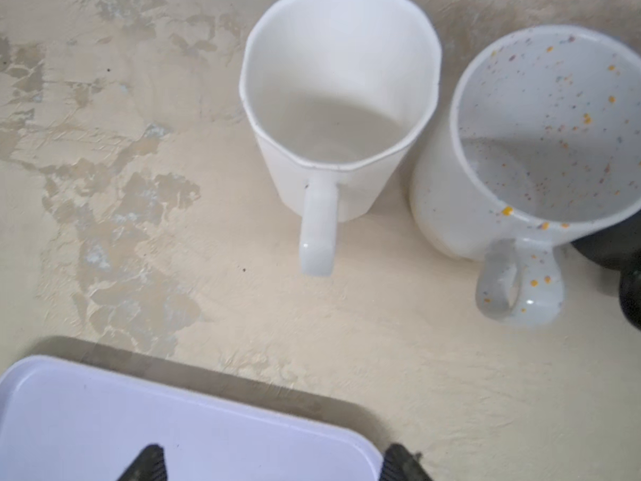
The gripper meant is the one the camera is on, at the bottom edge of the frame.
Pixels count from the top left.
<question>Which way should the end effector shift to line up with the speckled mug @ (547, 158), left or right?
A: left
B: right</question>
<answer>B</answer>
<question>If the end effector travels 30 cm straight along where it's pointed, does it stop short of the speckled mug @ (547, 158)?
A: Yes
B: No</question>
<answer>B</answer>
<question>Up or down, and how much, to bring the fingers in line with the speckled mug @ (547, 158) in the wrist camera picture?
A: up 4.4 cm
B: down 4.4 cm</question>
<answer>A</answer>
